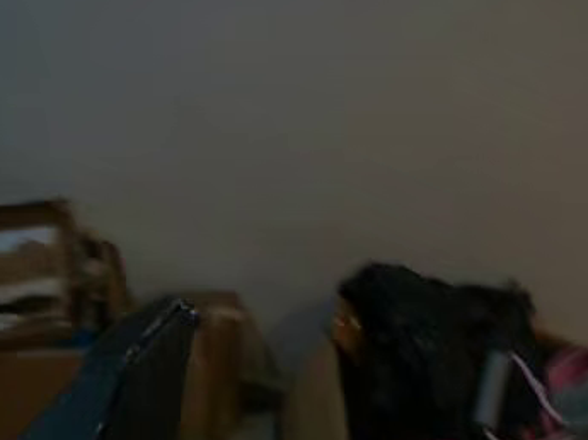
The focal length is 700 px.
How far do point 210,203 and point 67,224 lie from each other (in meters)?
0.179

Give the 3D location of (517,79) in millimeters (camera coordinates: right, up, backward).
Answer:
(257, 162, -782)

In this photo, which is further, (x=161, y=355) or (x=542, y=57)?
(x=542, y=57)

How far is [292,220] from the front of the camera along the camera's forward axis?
0.892 metres

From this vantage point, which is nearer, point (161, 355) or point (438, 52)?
point (161, 355)

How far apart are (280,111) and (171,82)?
138 millimetres

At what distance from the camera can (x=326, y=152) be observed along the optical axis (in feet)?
2.792

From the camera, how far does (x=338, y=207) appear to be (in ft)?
2.860

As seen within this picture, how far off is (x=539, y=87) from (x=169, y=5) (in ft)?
1.451

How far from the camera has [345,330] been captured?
790 millimetres

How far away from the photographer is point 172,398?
0.319ft

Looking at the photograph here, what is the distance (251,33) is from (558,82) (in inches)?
14.19

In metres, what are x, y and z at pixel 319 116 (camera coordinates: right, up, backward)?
(0.032, 0.124, -0.839)

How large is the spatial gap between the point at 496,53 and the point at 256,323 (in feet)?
1.550

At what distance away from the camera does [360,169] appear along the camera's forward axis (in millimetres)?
848

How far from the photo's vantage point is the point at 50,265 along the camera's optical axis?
801 mm

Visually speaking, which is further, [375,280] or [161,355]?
[375,280]

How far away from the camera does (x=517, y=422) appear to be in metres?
0.706

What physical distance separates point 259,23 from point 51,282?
0.377m

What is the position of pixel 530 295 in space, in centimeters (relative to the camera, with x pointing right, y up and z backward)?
(29.6, -9.4, -84.6)

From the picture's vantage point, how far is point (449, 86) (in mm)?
799
